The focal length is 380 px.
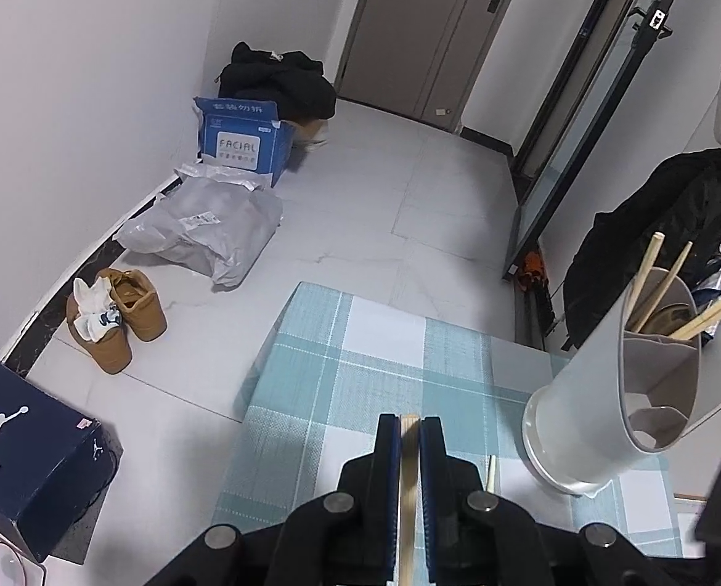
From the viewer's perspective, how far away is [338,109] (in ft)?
6.975

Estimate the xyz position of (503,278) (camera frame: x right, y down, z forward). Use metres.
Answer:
(0.463, -0.055, 1.183)

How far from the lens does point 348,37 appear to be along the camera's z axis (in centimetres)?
203.9

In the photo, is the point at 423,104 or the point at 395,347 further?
the point at 423,104

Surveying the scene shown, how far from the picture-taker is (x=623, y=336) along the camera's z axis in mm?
204

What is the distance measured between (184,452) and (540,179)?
157.3 centimetres

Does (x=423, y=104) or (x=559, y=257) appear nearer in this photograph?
(x=559, y=257)

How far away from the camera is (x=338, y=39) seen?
204.5 centimetres

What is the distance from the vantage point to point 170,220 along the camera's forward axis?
826 millimetres

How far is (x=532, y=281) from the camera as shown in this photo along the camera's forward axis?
1.137m

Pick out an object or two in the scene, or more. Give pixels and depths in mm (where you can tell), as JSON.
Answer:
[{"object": "grey parcel bag", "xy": [210, 224], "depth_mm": 863}, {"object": "single chopstick", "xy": [407, 532]}, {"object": "tall grey utensil holder", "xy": [603, 409], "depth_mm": 206}]

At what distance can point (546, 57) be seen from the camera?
179.8 centimetres

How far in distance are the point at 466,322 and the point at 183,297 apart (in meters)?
0.748

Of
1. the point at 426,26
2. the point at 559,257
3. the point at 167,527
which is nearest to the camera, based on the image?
the point at 167,527

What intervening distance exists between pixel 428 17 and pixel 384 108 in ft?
2.314

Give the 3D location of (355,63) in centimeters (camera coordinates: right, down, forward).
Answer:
(-7.6, -151.2, 217.8)

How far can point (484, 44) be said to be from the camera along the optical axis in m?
1.885

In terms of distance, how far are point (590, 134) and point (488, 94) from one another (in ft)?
5.089
